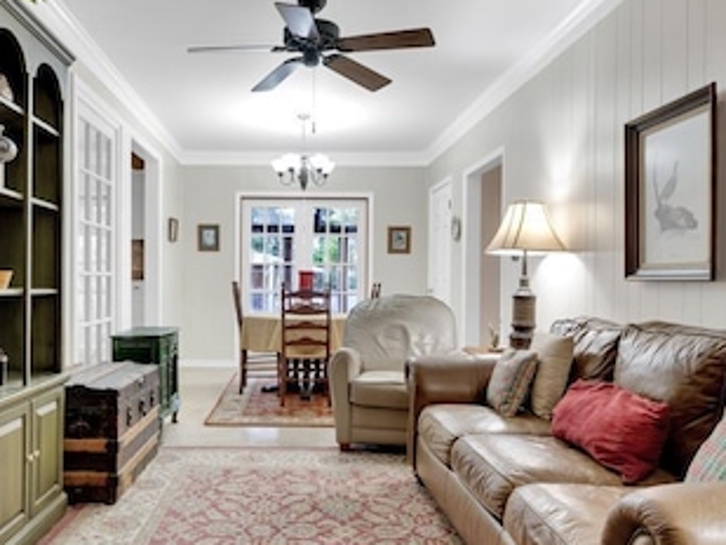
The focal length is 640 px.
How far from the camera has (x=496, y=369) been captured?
10.8 feet

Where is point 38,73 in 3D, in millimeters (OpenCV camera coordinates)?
(-1477, -898, 2732)

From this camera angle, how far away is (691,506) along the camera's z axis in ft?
4.16

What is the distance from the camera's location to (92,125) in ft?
14.1

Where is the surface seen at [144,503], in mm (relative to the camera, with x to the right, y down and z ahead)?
(-1070, 1122, 2954)

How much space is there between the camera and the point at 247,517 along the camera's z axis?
2867 mm

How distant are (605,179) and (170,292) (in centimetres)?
498

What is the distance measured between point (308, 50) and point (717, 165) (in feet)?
6.47

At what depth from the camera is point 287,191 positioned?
7.63 m

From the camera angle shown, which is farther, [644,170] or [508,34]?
[508,34]

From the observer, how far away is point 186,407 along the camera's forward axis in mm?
5310

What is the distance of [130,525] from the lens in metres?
2.70

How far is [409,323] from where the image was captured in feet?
15.4

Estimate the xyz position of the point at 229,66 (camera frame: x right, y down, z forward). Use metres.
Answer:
(-0.99, -1.48, 4.52)

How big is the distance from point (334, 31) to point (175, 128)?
11.5ft

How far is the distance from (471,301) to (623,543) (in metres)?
4.97

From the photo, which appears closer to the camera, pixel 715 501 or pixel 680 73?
pixel 715 501

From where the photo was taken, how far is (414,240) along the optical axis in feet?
25.9

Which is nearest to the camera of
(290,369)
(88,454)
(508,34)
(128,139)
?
(88,454)

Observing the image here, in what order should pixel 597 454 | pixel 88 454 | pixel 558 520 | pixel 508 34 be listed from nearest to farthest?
pixel 558 520
pixel 597 454
pixel 88 454
pixel 508 34

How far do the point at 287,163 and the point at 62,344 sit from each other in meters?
3.22

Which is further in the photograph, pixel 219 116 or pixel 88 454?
pixel 219 116

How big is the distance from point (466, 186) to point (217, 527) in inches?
169
